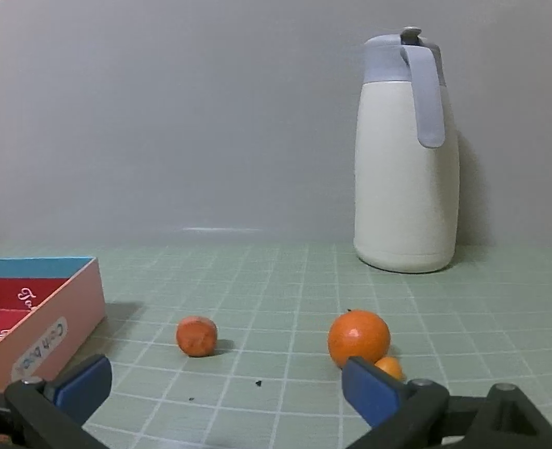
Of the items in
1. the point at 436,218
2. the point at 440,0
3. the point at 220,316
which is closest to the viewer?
the point at 220,316

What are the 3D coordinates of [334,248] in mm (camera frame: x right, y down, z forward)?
(80, 32, 521)

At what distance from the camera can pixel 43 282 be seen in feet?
1.066

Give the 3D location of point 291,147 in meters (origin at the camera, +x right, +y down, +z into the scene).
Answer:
(0.023, -0.111, 0.547)

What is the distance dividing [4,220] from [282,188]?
1.885ft

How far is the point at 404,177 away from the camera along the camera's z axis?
1.301ft

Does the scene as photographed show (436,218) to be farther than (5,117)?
No

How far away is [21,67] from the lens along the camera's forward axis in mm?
580

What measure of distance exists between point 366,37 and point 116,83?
0.392 m

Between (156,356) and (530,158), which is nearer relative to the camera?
(156,356)

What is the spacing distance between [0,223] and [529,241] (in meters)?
0.987

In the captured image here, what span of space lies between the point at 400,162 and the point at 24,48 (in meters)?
0.690

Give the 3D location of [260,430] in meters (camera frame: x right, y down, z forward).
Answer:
(-0.006, 0.115, 0.194)

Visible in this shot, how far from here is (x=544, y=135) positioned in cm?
47.6

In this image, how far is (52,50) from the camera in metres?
0.566

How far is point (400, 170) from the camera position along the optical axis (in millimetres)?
397

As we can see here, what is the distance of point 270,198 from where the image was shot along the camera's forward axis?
1.861ft

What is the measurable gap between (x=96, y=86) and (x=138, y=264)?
0.326 m

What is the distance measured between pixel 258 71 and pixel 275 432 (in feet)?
1.568

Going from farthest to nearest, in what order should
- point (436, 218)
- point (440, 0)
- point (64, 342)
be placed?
point (440, 0) → point (436, 218) → point (64, 342)

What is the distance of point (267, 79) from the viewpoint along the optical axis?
0.531m

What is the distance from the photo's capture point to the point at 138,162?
23.11 inches

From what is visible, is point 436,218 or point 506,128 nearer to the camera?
point 436,218
